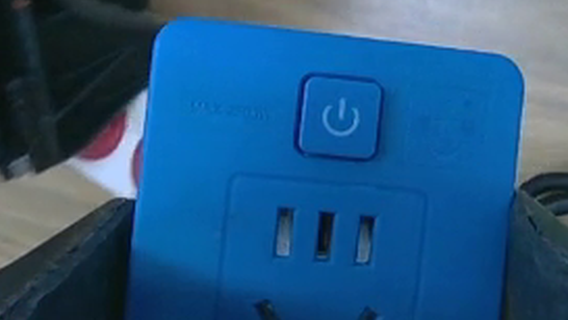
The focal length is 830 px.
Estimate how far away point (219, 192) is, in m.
0.122
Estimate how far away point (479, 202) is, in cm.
12.6
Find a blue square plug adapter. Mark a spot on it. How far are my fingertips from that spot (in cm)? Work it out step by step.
Where the fingertips would meet: pixel (318, 212), depth ≈ 14.9 cm
Blue square plug adapter: pixel (327, 198), depth ≈ 12.3 cm
Forward = object depth - fingertip depth = 12.3 - 14.9 = -2.6 cm
Right of the fingertips ≈ 0.2 cm
Down from the fingertips ≈ -0.5 cm
Straight-line distance = √(forward² + right² + down²) = √((-2.6)² + 0.2² + (-0.5)²) = 2.7 cm
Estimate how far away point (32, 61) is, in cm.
26.6
